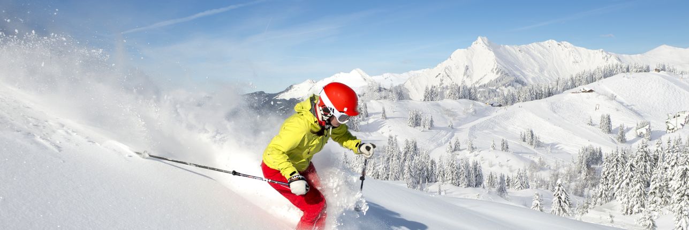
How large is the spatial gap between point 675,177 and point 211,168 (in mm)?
57119

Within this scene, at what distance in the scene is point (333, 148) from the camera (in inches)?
288

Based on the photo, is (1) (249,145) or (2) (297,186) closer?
(2) (297,186)

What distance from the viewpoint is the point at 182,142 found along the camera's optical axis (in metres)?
7.65

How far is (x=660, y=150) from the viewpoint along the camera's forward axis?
5678cm

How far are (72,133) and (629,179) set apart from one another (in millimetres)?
69901

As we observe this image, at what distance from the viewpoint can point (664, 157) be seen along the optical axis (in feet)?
184

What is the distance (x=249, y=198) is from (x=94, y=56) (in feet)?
25.8

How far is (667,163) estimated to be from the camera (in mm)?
50375

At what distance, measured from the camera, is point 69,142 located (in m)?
5.41

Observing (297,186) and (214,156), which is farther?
(214,156)

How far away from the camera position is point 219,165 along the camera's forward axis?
7266 millimetres

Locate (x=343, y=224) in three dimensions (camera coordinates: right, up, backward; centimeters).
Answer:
(-2, -177, -561)

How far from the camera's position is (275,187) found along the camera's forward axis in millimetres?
5191

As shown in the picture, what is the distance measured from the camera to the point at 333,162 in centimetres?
657

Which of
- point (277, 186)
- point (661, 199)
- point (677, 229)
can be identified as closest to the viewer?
point (277, 186)

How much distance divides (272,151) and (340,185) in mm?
1564

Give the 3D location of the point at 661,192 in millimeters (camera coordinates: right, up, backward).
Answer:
(45044, -11014, -48938)

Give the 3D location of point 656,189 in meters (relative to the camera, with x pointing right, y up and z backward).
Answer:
(44.80, -10.70, -49.59)

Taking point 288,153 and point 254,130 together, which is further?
point 254,130

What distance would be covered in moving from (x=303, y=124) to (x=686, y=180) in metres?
55.2

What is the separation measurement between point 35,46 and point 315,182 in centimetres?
920

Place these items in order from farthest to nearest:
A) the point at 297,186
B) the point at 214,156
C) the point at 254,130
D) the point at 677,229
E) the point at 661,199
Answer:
the point at 661,199
the point at 677,229
the point at 254,130
the point at 214,156
the point at 297,186
